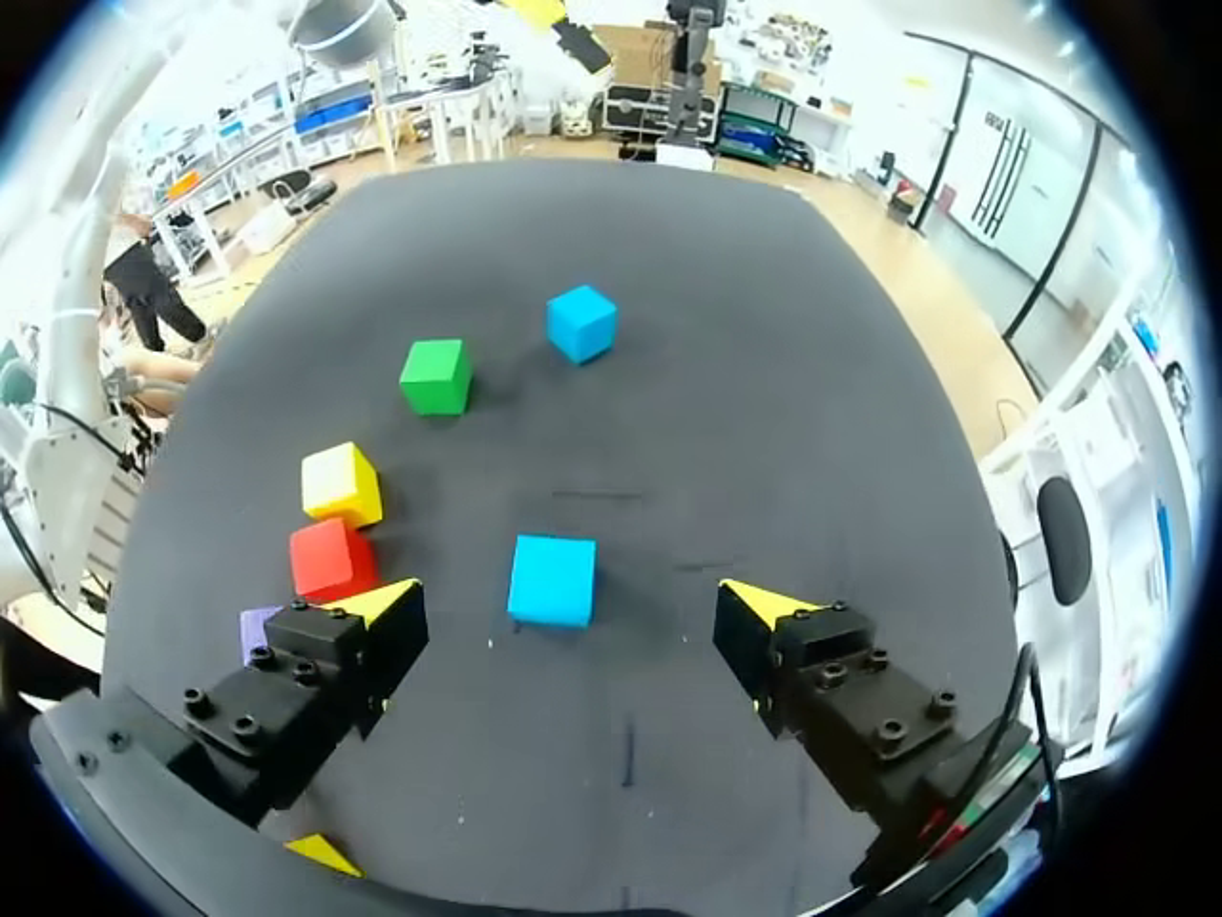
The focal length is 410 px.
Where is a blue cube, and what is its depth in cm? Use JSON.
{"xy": [554, 568], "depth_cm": 14.5}
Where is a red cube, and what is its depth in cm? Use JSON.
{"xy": [329, 553], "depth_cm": 14.0}
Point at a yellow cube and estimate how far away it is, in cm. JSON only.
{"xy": [337, 476], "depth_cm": 15.9}
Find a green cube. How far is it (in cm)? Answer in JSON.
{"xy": [434, 381], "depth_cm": 19.3}
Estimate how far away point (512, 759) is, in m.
0.126
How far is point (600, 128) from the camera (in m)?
2.742
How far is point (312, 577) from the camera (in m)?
0.133
